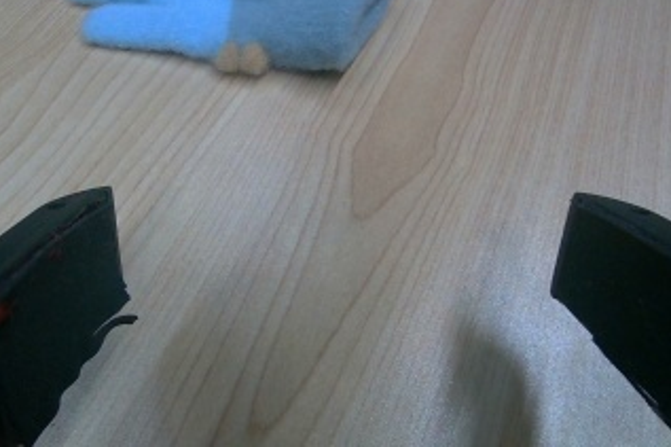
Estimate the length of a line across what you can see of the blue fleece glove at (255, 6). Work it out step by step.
Physical size ≈ 11.1 cm
Edges: (96, 6), (386, 6)
Size in pixels = 386 − 96 = 290 px
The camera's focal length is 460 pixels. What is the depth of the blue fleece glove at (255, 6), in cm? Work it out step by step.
Depth = focal length × physical size ÷ size in pixels = 460 × 11.1 ÷ 290 = 17.6 cm
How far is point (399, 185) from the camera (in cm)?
13.2
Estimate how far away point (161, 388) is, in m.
0.103
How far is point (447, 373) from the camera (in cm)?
10.3
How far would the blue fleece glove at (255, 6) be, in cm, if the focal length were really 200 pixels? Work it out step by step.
Depth = focal length × physical size ÷ size in pixels = 200 × 11.1 ÷ 290 = 7.7 cm
